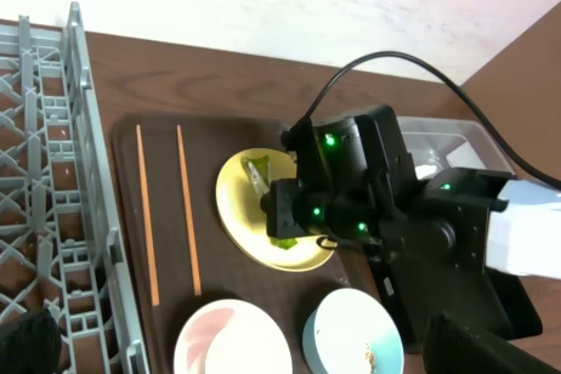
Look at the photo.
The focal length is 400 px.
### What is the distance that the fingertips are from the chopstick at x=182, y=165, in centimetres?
43

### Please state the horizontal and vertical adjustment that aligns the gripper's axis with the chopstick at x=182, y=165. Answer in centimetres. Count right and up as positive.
[-7, -12]

